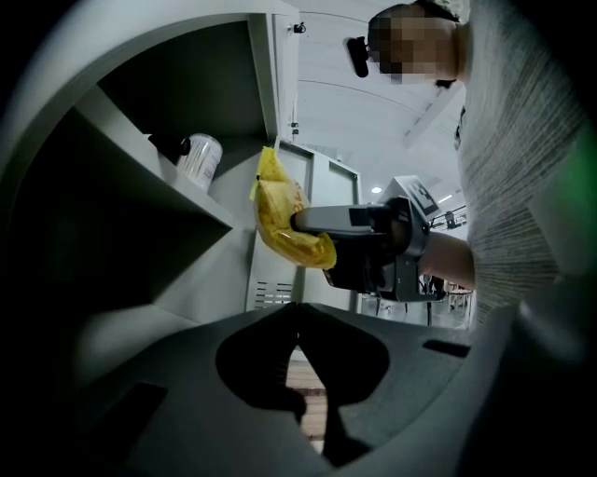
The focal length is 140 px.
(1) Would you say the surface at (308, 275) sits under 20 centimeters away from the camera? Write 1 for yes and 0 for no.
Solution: 0
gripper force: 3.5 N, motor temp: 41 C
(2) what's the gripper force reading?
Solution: 3.5 N
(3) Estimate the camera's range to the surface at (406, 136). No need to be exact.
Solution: Approx. 143 centimeters.
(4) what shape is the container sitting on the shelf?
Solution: It's roughly cylindrical.
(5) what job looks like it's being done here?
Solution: moving a packaged item at a locker
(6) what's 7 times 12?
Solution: 84
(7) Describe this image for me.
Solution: A wrist-view fisheye shot shows a person using a handheld gripper to hold a yellow packet by an open grey locker, with a container on a shelf inside.
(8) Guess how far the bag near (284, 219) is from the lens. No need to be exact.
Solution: Approx. 12 centimeters.
